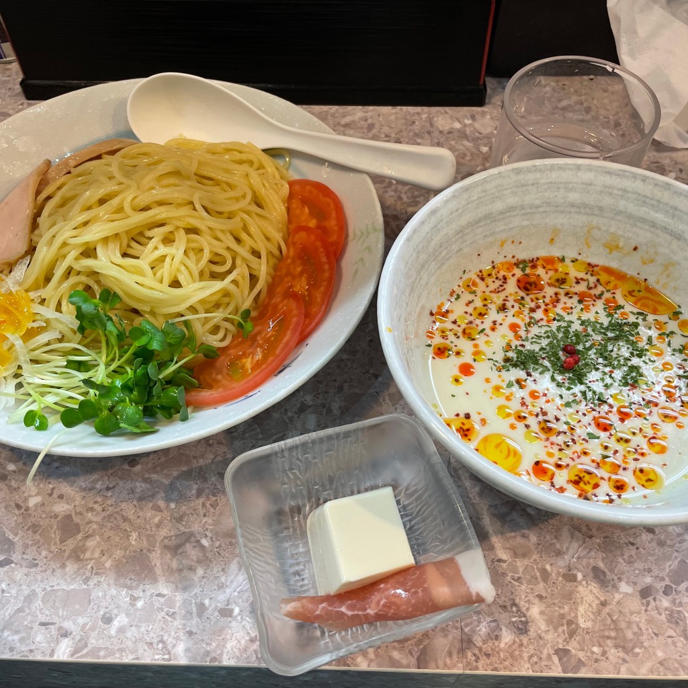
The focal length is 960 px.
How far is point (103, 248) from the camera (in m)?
0.443
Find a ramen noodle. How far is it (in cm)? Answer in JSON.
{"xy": [164, 234], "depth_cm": 45.4}
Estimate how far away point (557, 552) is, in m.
0.400
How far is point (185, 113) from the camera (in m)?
0.498
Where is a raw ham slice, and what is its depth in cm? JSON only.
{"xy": [399, 595], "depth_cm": 37.1}
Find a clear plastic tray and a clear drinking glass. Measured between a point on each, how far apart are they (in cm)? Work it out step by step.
Clear plastic tray: pixel (324, 479), depth ≈ 41.0 cm
Clear drinking glass: pixel (575, 113), depth ≈ 49.4 cm
Difference in the image plane ≈ 21.8 cm
Depth difference = 49.4 − 41.0 = 8.4 cm
Distance = √(difference in the image plane² + depth difference²) = √(21.8² + 8.4²) = 23.4 cm
